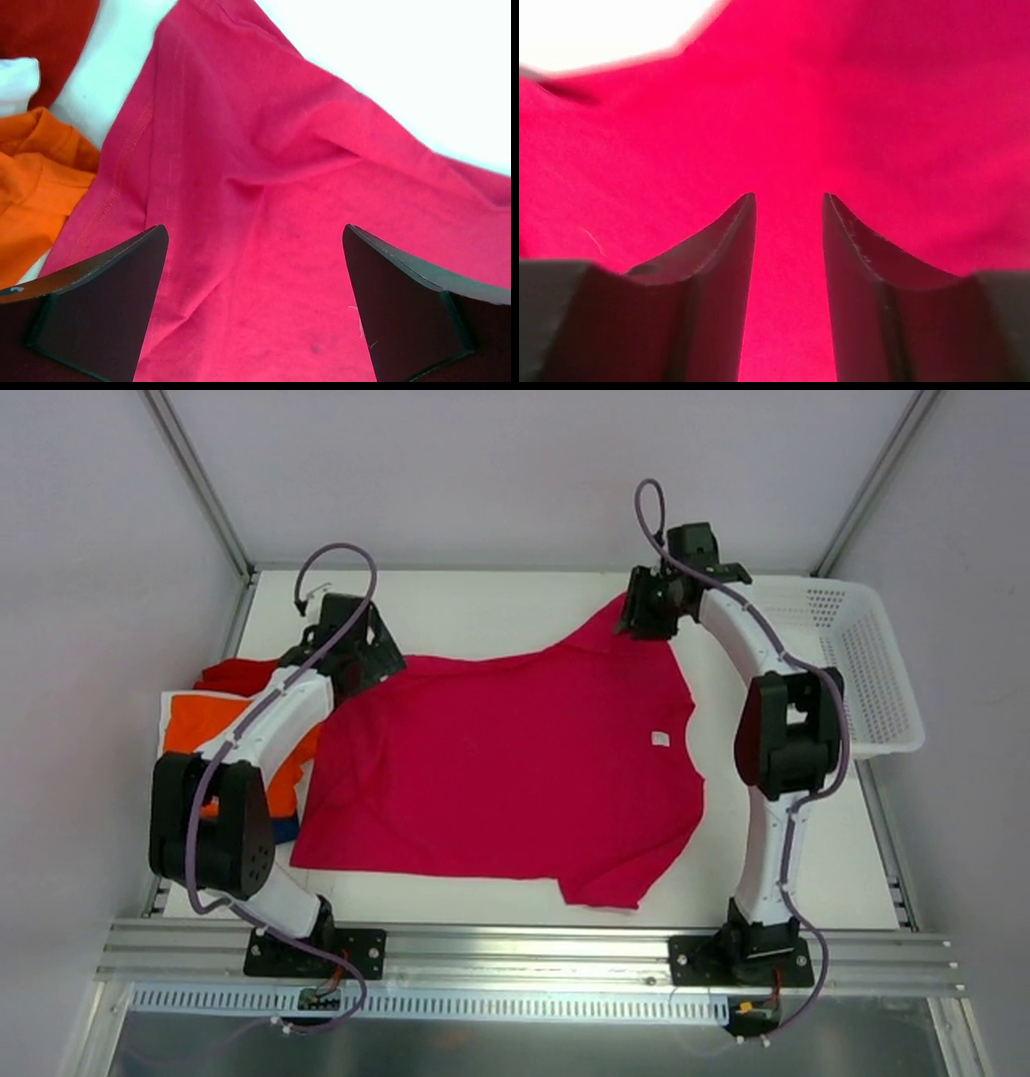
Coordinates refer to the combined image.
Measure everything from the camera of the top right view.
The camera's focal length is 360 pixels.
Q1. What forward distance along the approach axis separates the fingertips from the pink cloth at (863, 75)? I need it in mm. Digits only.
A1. 102

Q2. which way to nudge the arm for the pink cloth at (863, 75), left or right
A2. right

